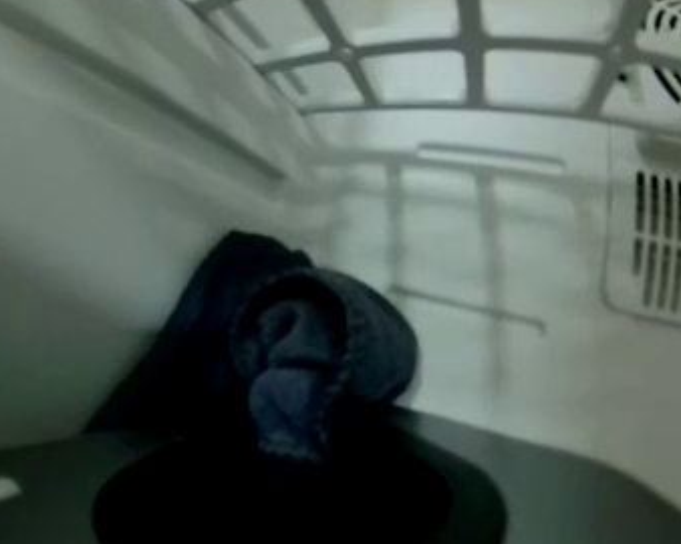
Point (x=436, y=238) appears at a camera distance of 11.3 cm.
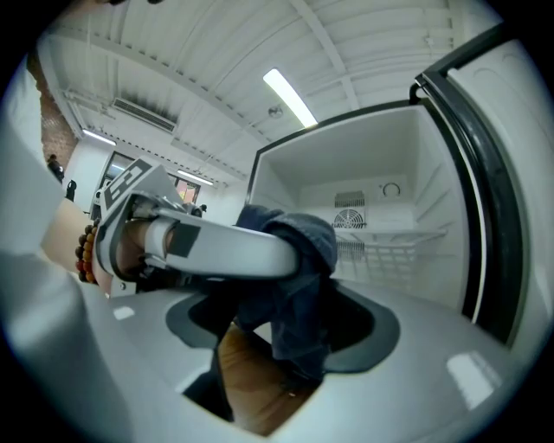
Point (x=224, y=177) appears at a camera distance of 419.5 cm.
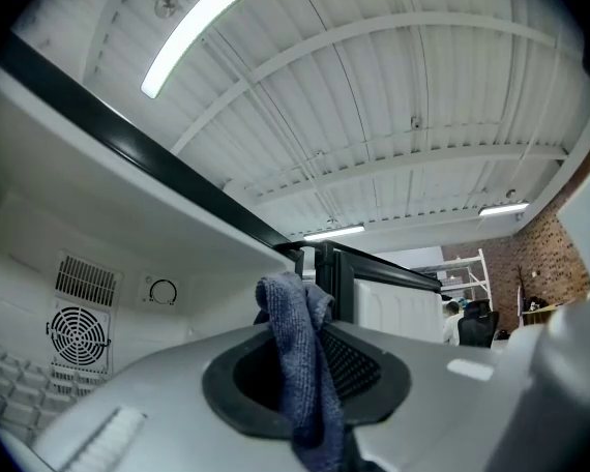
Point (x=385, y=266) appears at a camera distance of 19.2 cm.
